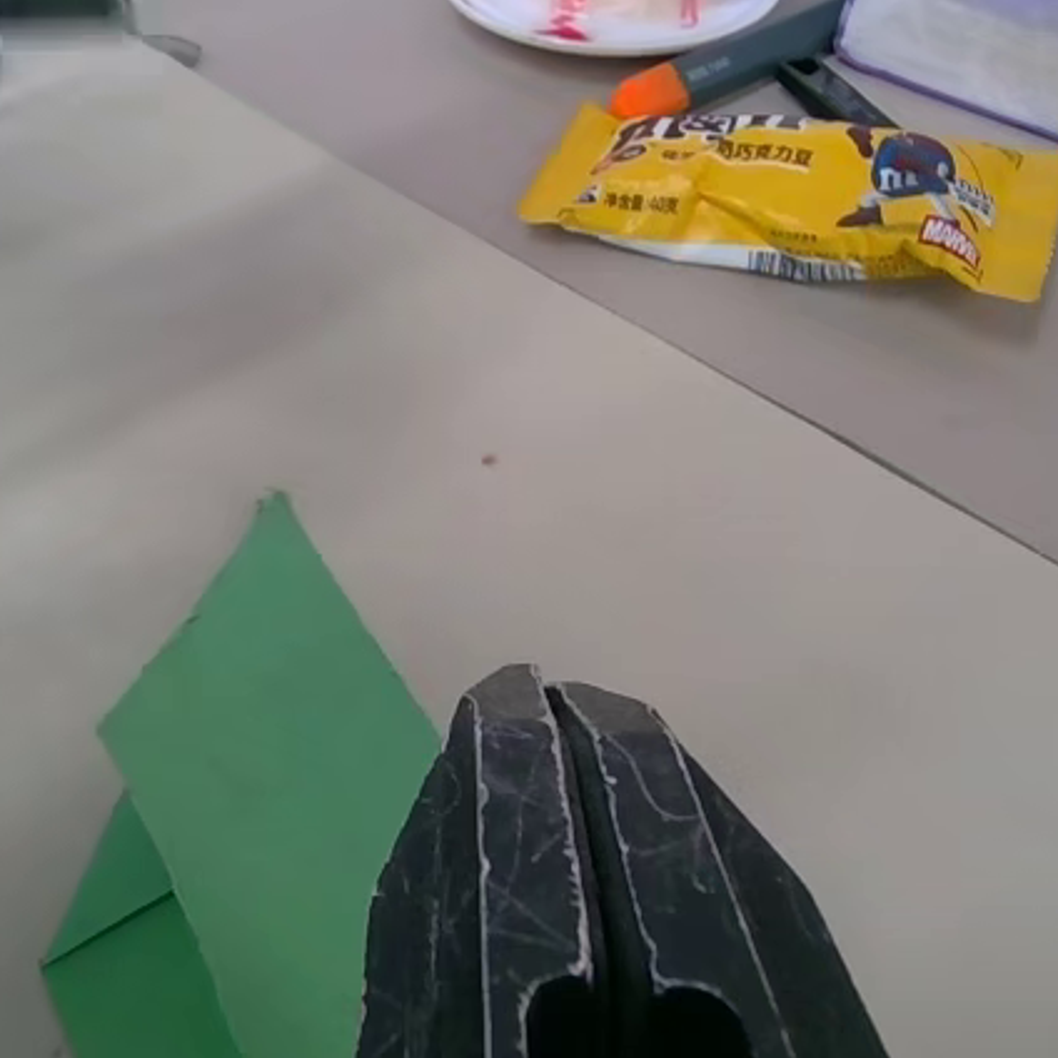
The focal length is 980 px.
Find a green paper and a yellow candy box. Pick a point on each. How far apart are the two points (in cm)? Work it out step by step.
Green paper: pixel (273, 744), depth ≈ 16.2 cm
Yellow candy box: pixel (784, 195), depth ≈ 25.9 cm
Offset in the image plane ≈ 17.5 cm
Depth offset = 25.9 - 16.2 = 9.7 cm
Distance = √(offset in the image plane² + depth offset²) = √(17.5² + 9.7²) = 20.0 cm
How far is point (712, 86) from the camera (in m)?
0.32
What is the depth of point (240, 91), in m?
0.34
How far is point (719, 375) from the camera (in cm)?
24.8
